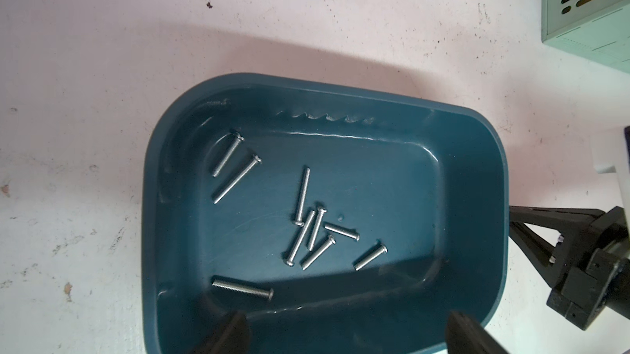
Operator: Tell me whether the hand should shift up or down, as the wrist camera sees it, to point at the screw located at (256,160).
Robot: up
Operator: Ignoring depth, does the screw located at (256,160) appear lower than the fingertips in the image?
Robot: no
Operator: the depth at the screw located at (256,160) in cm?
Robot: 19.5 cm
